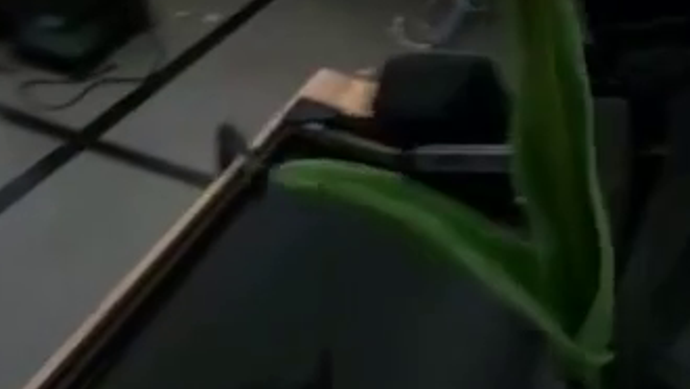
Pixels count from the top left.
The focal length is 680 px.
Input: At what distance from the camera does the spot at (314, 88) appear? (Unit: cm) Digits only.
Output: 94.2
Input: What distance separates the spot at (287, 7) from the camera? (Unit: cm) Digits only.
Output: 312.4
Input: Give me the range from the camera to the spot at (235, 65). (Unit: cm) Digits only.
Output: 269.9
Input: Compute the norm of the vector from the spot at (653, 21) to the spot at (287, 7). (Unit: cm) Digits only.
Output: 305.1
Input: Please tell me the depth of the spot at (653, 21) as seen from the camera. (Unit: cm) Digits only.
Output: 19.0
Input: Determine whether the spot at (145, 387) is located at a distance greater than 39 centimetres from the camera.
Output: yes
